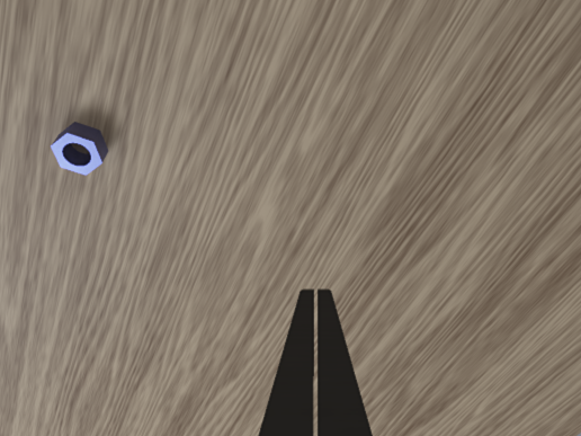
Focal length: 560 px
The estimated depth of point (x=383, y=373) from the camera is 304 millimetres.
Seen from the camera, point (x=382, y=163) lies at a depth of 217 millimetres.
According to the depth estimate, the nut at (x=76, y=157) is 215 millimetres from the camera.
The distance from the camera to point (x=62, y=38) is 189 millimetres.
